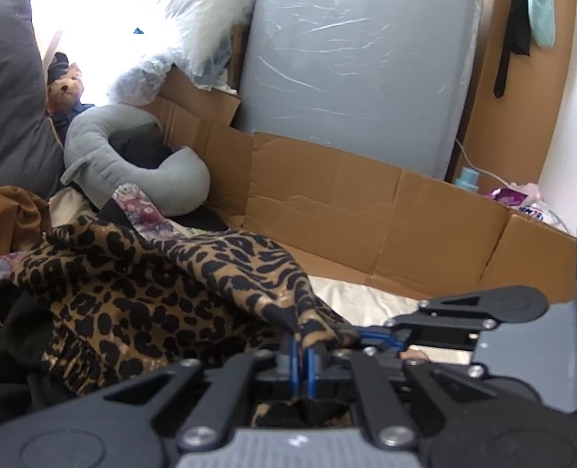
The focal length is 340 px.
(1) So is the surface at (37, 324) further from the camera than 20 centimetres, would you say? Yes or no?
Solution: yes
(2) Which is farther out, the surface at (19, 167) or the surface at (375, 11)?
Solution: The surface at (375, 11) is the more distant one.
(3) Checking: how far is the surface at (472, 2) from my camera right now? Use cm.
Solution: Looks like 44.0 centimetres.
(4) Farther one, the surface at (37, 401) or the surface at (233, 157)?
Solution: Farther: the surface at (233, 157)
